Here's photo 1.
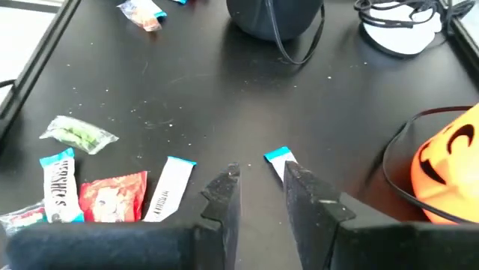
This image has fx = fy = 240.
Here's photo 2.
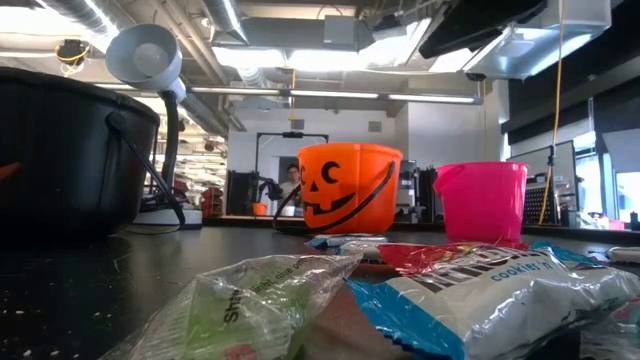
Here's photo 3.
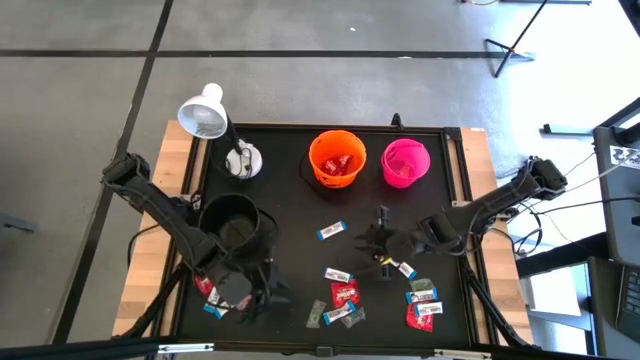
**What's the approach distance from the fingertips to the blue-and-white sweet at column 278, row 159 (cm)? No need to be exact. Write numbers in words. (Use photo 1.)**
seventeen centimetres

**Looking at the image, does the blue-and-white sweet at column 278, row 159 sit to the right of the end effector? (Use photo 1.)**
yes

